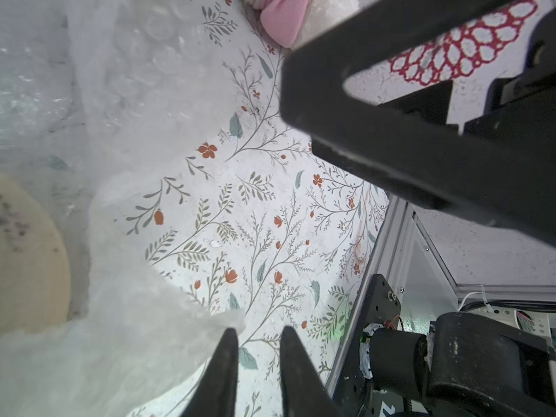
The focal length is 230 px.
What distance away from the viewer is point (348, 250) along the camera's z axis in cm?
33.4

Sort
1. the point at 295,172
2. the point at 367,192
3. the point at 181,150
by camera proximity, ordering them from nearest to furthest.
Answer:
the point at 181,150 → the point at 295,172 → the point at 367,192

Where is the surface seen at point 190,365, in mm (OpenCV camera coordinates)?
(-65, 108, 168)

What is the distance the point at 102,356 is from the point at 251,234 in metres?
0.137

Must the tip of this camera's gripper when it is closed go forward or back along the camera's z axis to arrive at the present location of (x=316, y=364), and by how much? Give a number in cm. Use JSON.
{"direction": "back", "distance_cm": 2.1}

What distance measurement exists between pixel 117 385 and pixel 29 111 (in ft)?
0.570

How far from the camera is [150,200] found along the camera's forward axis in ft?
0.576

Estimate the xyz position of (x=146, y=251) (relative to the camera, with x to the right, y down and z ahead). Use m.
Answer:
(-0.097, 0.030, 0.166)

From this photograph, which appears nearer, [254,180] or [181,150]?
[181,150]

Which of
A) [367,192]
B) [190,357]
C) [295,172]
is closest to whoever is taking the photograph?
[190,357]

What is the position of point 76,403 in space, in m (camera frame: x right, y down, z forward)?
(-0.116, 0.105, 0.127)

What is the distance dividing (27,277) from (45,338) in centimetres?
3.4

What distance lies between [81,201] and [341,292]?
0.928 feet

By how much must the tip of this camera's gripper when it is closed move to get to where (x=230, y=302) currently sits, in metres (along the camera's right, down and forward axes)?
(-0.036, 0.026, 0.105)

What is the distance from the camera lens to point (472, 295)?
57.7 cm

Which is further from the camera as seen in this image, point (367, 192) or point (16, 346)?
point (367, 192)

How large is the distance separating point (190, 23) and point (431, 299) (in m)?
0.570

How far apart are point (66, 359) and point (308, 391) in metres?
0.151

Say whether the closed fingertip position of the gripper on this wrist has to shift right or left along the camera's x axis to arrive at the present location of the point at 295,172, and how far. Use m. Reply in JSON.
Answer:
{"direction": "right", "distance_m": 0.027}

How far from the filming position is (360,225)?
37.0cm

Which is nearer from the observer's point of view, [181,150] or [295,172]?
[181,150]

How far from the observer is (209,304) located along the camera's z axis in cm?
18.8

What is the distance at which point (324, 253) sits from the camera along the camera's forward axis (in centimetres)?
30.0

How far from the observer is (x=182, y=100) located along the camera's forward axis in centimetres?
21.1

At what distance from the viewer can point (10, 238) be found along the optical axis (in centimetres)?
12.3

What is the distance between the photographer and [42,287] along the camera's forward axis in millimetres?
128

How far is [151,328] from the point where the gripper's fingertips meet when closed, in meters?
0.107
